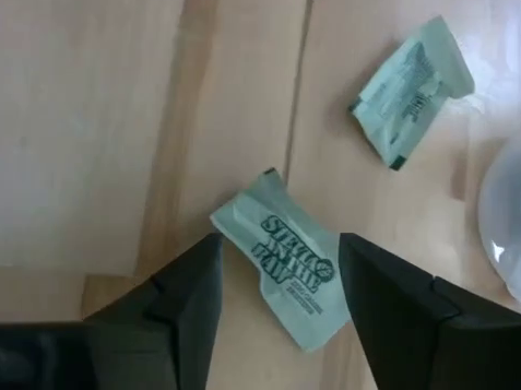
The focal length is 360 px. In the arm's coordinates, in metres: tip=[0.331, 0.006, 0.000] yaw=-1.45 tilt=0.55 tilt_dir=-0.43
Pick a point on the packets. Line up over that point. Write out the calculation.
Packets: pixel (289, 257)
Going straight down, the gripper lands at: (280, 250)
Error right in the picture ≈ 0.004 m
Error up in the picture ≈ -0.002 m
Picture right, in the arm's axes = (cos(yaw), sin(yaw)) = (cos(-1.45), sin(-1.45)) = (0.121, -0.993)
Picture up, in the arm's axes = (-sin(yaw), cos(yaw)) = (0.993, 0.121)
Move = error right · picture right + error up · picture up = 0.004 · (0.121, -0.993) + (-0.002) · (0.993, 0.121) = (-0.002, -0.004) m
Target = tip + move = (0.331, 0.006) + (-0.002, -0.004) = (0.329, 0.002) m
Distance to move = √((-0.002)² + (-0.004)²) = 0.004 m
Lined up already (within 0.02 m)? 0.004 < 0.02, so yes
